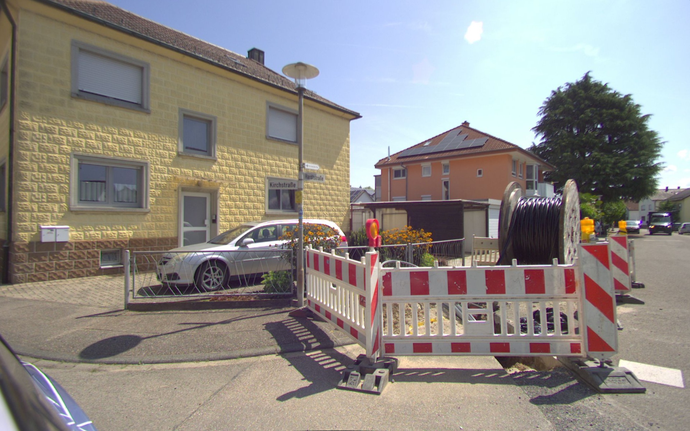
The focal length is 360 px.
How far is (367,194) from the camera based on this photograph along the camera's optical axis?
5847cm

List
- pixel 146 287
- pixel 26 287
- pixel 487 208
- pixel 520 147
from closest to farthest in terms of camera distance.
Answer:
pixel 26 287
pixel 146 287
pixel 487 208
pixel 520 147

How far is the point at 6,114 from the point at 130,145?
3.09m

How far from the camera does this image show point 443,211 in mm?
14735

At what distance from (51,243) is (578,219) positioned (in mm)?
12956

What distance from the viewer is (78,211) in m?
9.33

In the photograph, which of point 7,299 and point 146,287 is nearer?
point 7,299

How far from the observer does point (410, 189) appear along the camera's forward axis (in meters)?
33.2

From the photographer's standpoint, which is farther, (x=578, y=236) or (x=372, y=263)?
(x=578, y=236)

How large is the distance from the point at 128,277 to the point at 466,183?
26062mm

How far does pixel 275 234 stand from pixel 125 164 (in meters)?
5.20

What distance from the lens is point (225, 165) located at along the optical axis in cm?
1256

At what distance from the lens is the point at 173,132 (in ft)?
36.8

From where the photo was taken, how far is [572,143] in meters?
41.3

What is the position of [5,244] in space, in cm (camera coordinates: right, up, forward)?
(-835, -74, 895)

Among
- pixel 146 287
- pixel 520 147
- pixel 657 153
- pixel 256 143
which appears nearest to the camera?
pixel 146 287

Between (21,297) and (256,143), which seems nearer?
(21,297)

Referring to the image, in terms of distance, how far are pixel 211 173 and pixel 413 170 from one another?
935 inches

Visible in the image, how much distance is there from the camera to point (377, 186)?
39.3 meters

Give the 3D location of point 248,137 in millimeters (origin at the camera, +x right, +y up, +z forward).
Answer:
(-3371, 2775, 13302)

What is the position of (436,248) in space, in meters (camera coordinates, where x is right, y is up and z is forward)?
(2.42, -0.83, 8.98)

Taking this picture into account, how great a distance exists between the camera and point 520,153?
27387 millimetres

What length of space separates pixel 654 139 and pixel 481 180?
2588 centimetres
